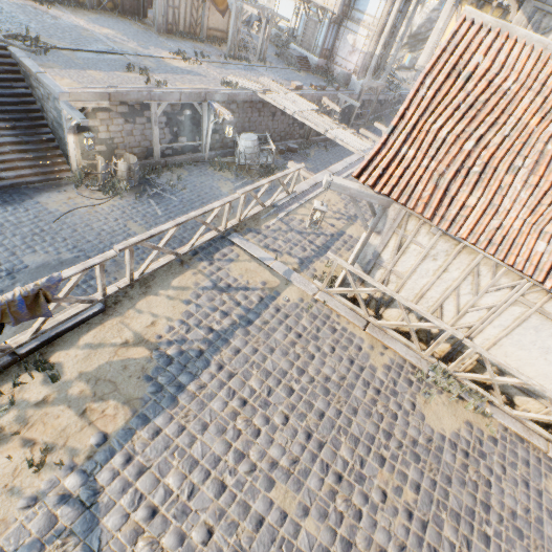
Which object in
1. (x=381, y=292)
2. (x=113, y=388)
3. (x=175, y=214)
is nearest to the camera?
(x=113, y=388)

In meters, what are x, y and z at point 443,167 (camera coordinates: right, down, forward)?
(3.30, -2.13, 6.45)

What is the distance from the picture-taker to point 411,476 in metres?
5.71

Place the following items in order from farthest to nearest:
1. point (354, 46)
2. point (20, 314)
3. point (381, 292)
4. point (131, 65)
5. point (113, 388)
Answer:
point (354, 46)
point (131, 65)
point (381, 292)
point (113, 388)
point (20, 314)

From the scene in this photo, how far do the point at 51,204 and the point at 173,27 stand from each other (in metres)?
16.2

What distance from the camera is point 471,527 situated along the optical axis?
5339mm

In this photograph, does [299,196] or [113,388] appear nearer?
[113,388]

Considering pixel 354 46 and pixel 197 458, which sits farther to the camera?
pixel 354 46

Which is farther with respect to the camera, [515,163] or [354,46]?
[354,46]

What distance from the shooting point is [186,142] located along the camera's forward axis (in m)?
17.4

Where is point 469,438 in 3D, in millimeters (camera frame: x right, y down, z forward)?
(3964, 3316, 6555)

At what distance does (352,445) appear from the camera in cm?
584

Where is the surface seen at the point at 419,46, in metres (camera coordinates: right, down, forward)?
(21.89, -34.76, 50.42)

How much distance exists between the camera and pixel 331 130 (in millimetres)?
17180

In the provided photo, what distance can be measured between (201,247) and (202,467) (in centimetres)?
506

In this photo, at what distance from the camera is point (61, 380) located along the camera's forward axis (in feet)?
17.8

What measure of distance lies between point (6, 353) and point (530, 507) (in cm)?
934

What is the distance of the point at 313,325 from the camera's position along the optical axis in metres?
7.65

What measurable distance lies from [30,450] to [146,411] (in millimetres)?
1465

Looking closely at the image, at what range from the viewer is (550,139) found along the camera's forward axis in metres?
6.20

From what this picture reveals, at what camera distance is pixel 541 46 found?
6504 millimetres

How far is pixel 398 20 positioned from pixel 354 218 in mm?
22381

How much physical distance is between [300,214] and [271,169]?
1001cm
